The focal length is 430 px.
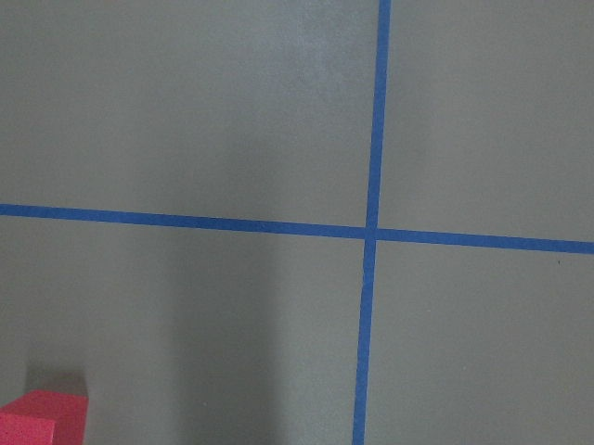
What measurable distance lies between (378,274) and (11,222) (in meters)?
0.328

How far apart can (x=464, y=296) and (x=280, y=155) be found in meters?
0.202

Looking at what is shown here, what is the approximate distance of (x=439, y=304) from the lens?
373 millimetres

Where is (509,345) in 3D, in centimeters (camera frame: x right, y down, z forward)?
(18.4, 10.8, 37.1)

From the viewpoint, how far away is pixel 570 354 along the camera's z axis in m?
0.370

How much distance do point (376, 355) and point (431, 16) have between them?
303mm

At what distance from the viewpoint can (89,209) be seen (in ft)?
1.247

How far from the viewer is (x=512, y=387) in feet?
1.213

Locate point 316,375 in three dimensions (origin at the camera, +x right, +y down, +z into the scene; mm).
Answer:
(16, 135, 373)

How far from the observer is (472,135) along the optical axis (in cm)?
37.6

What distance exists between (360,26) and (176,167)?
0.674ft

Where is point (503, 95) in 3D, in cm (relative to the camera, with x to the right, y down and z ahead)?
(18.1, -11.1, 37.6)

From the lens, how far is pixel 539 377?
0.370m

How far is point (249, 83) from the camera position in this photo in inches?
14.97

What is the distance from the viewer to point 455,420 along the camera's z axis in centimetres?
37.0

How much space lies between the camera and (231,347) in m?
0.375

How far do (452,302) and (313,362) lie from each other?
13.2 centimetres

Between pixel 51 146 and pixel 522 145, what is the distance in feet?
1.369
